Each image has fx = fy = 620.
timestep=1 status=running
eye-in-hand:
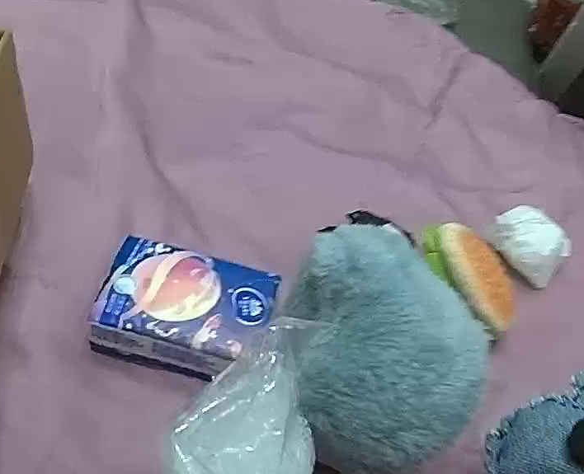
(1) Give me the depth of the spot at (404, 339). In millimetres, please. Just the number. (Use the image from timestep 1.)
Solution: 192
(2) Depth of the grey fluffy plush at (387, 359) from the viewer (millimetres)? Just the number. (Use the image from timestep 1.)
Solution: 190
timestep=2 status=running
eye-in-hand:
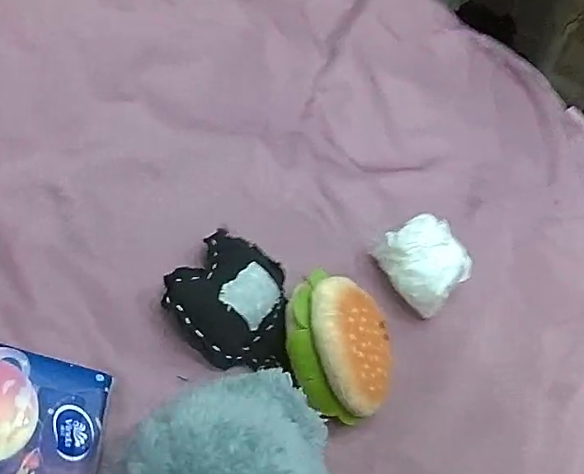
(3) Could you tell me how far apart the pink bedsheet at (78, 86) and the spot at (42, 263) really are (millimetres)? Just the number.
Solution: 95
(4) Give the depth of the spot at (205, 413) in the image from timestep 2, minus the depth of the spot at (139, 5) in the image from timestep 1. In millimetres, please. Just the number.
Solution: -314
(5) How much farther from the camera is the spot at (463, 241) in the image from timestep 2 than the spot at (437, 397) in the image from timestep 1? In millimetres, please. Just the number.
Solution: 154
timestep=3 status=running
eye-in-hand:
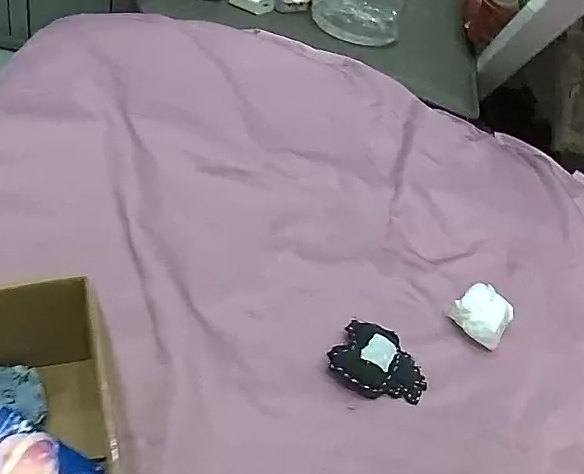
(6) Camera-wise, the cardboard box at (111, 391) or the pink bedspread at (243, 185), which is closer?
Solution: cardboard box
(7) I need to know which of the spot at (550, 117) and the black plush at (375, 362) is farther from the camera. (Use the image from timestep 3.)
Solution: spot at (550, 117)
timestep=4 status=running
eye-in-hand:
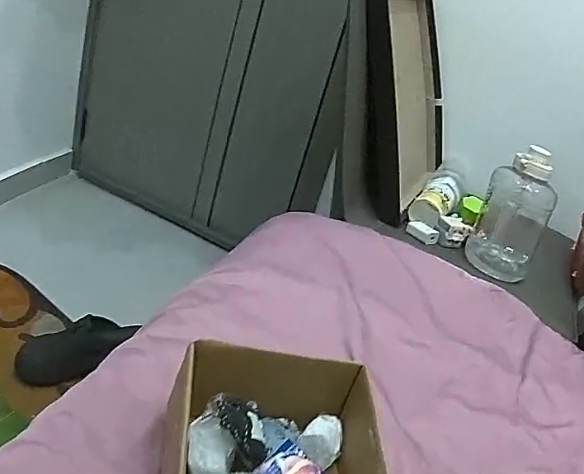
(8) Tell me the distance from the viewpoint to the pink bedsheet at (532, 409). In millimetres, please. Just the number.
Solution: 680
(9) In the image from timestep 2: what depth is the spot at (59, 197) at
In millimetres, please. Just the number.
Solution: 250
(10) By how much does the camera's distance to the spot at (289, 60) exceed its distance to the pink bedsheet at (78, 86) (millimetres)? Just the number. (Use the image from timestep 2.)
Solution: 71
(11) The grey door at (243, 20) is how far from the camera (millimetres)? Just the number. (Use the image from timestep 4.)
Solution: 1439
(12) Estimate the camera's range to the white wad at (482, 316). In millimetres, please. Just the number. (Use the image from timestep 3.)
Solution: 452
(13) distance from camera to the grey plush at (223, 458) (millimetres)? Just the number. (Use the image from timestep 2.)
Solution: 137
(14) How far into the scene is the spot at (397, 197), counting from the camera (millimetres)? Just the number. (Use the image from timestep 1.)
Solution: 367
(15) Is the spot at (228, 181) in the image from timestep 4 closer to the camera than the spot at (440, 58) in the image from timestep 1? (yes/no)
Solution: no
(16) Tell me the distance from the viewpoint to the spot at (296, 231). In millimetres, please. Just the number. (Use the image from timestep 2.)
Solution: 297
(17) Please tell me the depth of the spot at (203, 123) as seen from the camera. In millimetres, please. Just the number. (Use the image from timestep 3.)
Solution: 540
